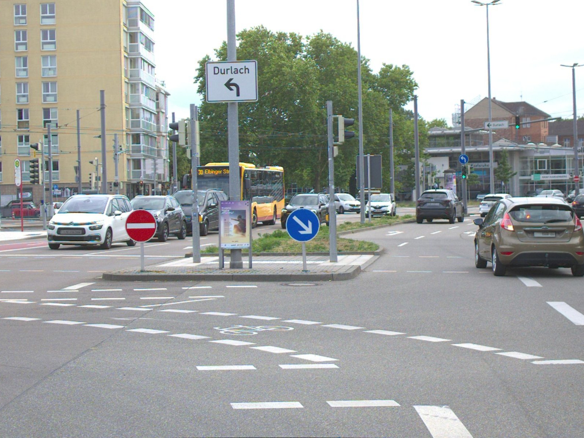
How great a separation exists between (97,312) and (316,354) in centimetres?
514

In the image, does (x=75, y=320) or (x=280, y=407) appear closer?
(x=280, y=407)

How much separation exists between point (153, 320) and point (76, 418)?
660 centimetres

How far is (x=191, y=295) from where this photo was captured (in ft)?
61.6

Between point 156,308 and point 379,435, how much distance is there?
9117 mm

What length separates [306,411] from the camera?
880 centimetres

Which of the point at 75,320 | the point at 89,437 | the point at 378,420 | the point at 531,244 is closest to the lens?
the point at 89,437

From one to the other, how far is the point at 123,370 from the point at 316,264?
15675 mm

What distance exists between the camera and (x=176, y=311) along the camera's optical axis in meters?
16.1

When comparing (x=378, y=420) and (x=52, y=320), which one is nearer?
(x=378, y=420)

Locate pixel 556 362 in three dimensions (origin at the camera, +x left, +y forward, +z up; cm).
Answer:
(-240, 1139, -129)

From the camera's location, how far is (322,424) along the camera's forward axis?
835 centimetres

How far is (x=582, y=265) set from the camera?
22.2 meters

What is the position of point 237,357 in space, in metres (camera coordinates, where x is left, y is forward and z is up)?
(0.51, 11.56, -1.27)

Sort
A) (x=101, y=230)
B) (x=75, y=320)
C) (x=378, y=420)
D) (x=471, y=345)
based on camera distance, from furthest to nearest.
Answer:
(x=101, y=230)
(x=75, y=320)
(x=471, y=345)
(x=378, y=420)

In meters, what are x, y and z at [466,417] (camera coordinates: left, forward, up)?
(-1.20, 8.63, -1.35)

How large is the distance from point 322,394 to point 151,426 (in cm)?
174

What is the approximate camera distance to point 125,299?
17941 millimetres

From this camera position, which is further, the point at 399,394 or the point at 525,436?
the point at 399,394

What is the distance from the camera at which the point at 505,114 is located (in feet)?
256

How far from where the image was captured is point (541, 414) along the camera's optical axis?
8.77 m

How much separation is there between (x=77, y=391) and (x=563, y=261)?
46.4 feet

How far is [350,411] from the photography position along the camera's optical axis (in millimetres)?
8815
